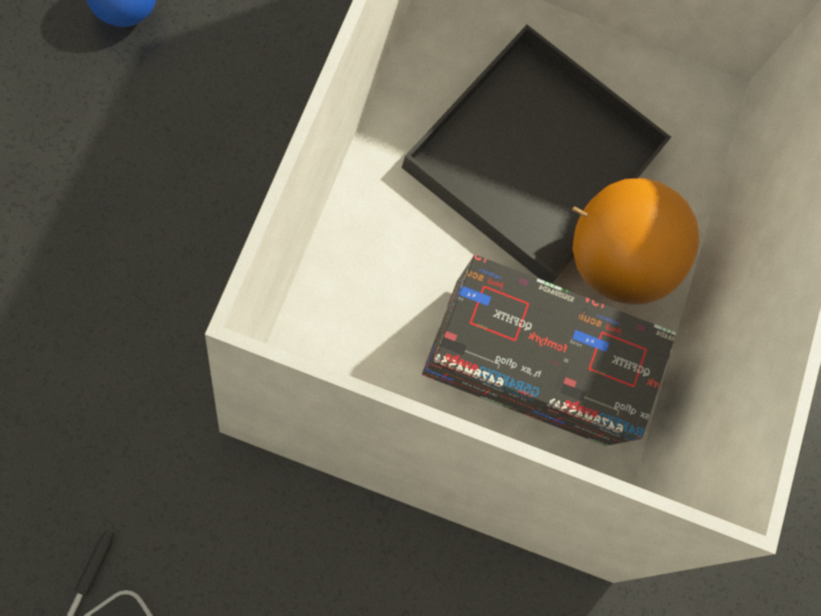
Q1. What's the depth to the spot at (790, 516) (centimetres)?
A1. About 70.1 cm.

Q2. Let me know the depth of the spot at (434, 57). [centimetres]
A2. About 76.2 cm.

Q3. What's the z-distance of the tray located at (532, 151) from the camera (centimetres)?
A3. About 74.7 cm.

Q4. distance from camera to the box located at (549, 354) (centimetres)?
A4. About 62.6 cm.

